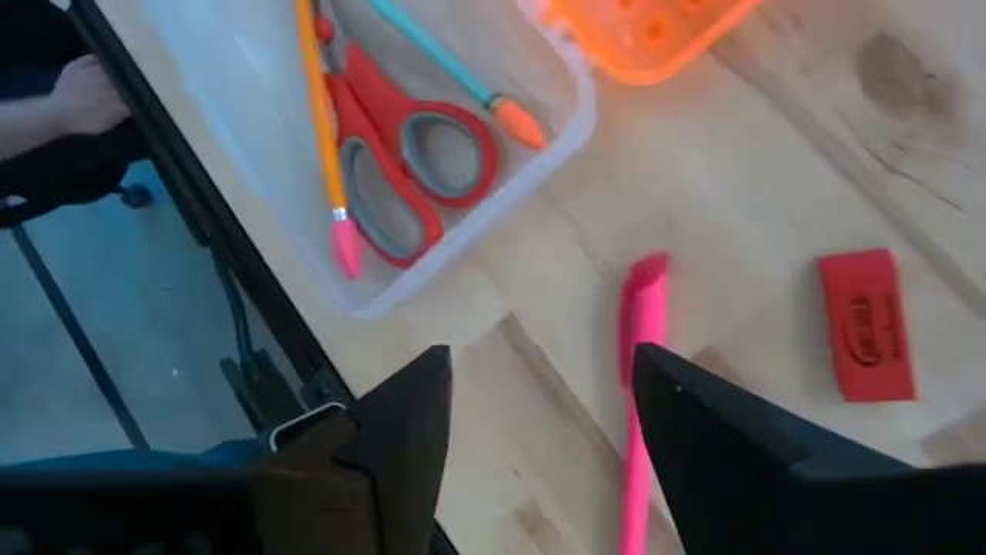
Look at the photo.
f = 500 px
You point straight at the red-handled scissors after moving 5.9 cm left and 3.6 cm up.
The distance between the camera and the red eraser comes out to 16.7 cm.
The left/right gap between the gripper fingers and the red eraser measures 11.1 cm right.
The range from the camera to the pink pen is 20.0 cm.
